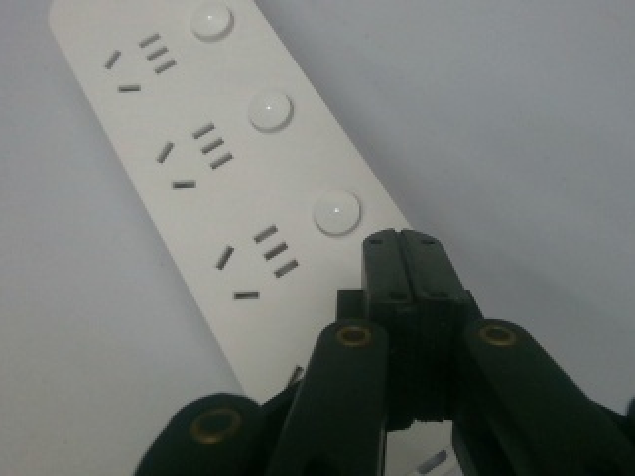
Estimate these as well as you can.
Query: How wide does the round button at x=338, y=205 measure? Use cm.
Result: 1.4
